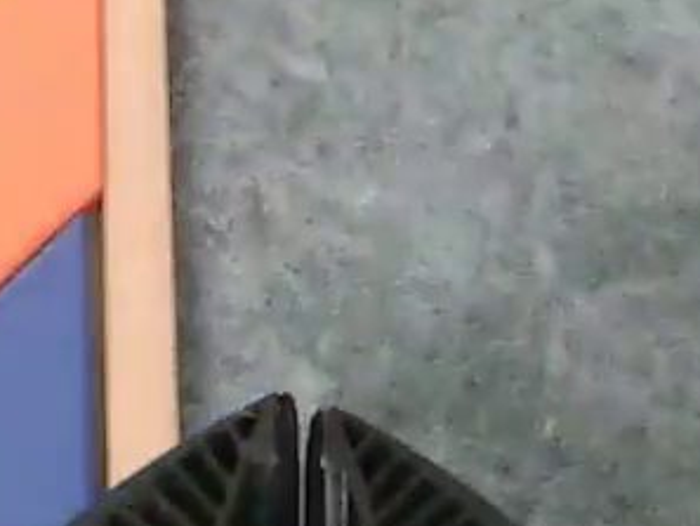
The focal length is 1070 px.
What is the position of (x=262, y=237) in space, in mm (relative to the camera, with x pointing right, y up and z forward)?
(-15, 4, 178)

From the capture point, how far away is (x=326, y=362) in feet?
0.573

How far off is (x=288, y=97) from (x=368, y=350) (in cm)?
4.6

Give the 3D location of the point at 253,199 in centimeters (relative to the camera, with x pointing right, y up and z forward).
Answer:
(-1.6, 1.1, 18.0)

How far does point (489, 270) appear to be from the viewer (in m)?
0.183

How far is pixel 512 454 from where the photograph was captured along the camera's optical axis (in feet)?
0.574

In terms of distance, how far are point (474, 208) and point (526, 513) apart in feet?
0.170

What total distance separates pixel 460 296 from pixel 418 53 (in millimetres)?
45

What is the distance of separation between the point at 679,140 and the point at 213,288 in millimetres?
89

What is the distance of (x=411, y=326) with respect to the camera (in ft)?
0.585

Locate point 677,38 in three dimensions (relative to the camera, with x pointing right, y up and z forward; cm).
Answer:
(6.2, 4.2, 20.2)

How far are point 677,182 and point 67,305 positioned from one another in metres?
0.109

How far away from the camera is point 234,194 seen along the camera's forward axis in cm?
18.0

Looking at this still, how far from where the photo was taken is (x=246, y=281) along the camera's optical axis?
0.577 feet

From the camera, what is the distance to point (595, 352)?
18.2cm

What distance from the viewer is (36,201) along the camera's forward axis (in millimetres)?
168

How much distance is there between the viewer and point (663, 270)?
188 millimetres
